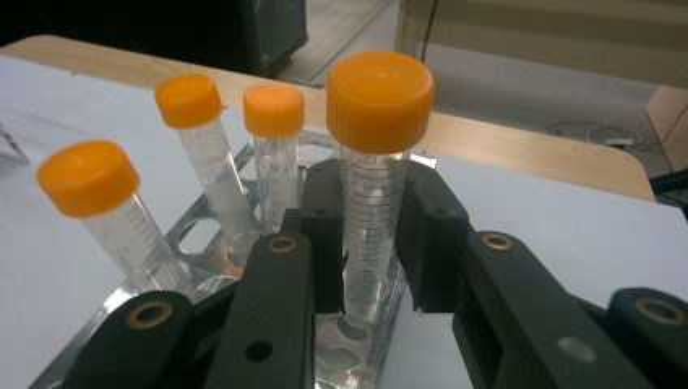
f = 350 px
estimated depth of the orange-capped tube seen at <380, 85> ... 0.058 metres
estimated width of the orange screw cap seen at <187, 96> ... 0.019 metres
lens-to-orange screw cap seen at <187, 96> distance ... 0.117 metres
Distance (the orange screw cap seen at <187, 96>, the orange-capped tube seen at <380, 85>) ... 0.083 metres
